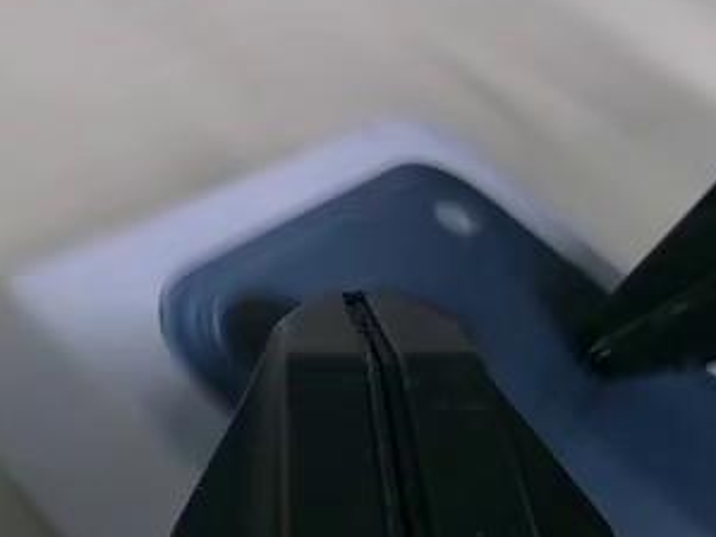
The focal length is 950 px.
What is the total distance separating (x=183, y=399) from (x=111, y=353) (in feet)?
0.033

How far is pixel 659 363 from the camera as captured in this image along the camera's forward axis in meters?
0.138

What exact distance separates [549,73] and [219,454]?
0.253 meters

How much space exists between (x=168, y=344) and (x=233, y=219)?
2.4 cm

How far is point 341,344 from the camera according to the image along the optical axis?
8.0 cm

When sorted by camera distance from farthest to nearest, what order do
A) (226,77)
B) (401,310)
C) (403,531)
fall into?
(226,77), (401,310), (403,531)

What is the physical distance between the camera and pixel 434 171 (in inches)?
6.18

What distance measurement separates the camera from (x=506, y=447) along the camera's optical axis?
70 mm

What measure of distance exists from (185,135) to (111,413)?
0.088m

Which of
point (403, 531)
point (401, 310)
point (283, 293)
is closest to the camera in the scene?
point (403, 531)

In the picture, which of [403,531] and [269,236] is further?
[269,236]

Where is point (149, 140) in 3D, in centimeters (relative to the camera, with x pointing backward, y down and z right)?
(-17.7, -2.4, -4.0)

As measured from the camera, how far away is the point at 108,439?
0.107 meters

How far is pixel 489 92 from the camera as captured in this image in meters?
0.271

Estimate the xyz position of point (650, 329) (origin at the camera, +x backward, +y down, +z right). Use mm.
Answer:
(-137, 9, 41)

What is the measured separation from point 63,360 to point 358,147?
6.7 centimetres

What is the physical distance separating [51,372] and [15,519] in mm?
18

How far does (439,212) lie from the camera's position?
0.494 ft

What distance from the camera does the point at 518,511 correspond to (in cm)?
6.5

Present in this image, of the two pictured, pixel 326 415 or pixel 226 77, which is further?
pixel 226 77

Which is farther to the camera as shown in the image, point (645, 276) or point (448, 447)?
point (645, 276)

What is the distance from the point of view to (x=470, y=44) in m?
0.289

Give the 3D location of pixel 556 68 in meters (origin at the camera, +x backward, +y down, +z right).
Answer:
(-0.309, -0.065, 0.063)
